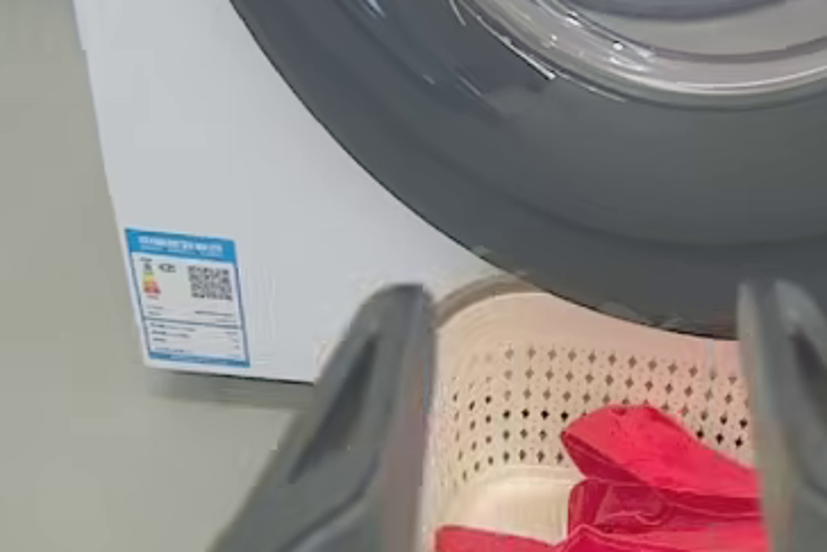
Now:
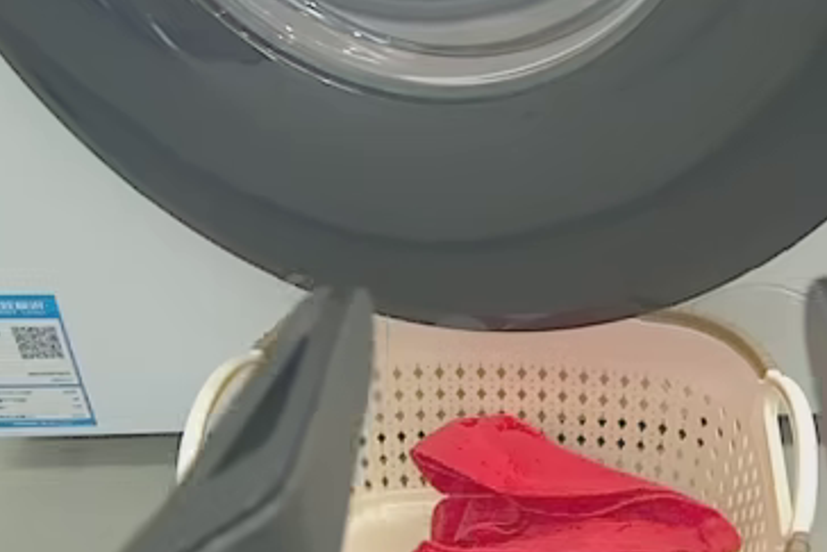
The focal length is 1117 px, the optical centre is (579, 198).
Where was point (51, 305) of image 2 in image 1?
[228, 250]
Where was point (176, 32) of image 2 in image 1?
[389, 0]
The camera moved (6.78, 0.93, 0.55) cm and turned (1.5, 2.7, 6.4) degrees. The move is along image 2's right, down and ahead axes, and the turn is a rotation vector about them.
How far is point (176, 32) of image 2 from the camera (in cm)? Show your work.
Same point in image 1: (389, 0)
Lens distortion: small
Corrected for the turn = (389, 0) rotated by (-1.5, -2.7, -6.4) degrees = (316, 54)
Parallax in x = 316 - 176 = 140 px
Pixels from centre = 316 - 579 = -263 px
Depth = (focal length * move right - pixels from centre * move ahead) / parallax = (1117 * 6.78 - (-263) * 0.55) / 140 = (7573.26 - (-144.65)) / 140 = 7717.91 / 140 = 55.1 cm
